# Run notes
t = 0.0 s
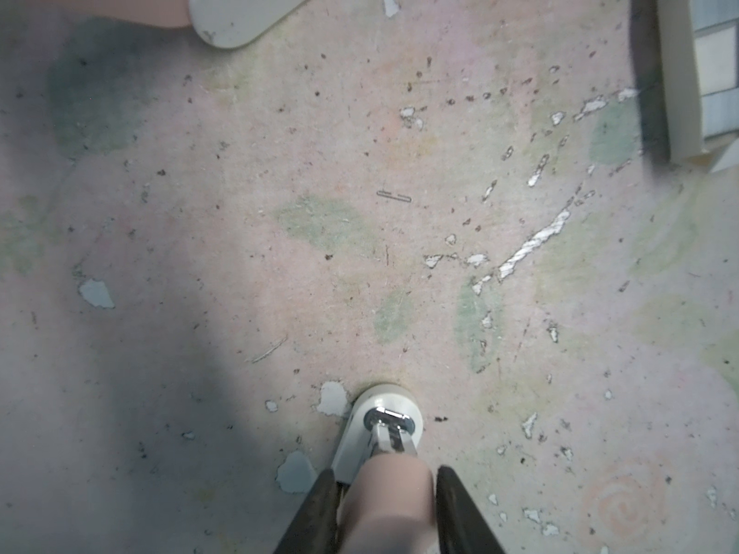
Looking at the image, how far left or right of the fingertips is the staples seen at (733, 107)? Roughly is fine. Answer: Right 12 cm.
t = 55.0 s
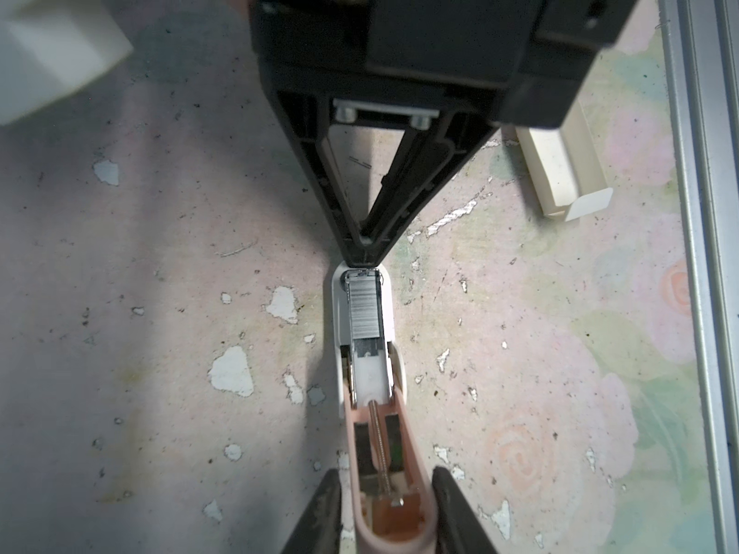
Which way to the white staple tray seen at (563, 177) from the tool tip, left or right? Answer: Right.
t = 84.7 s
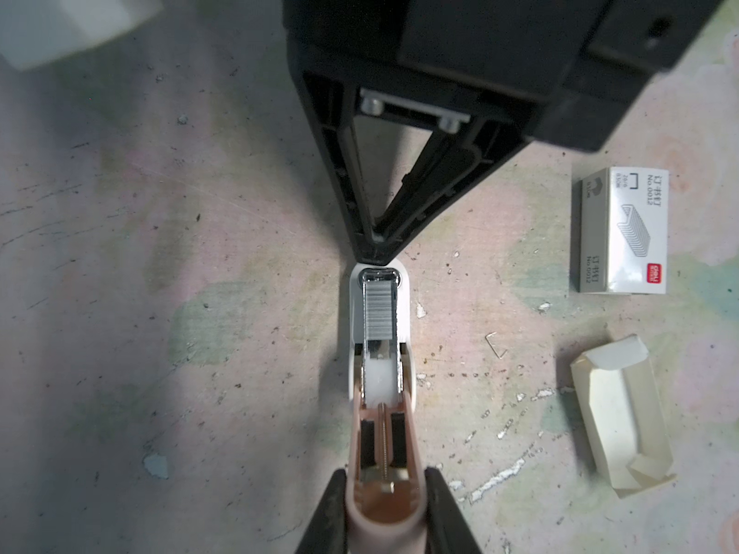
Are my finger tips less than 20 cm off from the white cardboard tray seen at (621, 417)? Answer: Yes.
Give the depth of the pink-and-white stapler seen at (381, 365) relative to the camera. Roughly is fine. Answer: 13 cm.
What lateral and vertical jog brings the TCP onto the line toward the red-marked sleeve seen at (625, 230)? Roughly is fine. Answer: Right 11 cm / up 5 cm.
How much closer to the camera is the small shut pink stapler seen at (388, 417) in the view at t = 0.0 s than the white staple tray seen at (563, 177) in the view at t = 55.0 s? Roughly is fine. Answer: 5 cm.
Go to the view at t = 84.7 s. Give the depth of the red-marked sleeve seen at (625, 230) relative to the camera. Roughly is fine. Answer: 14 cm.
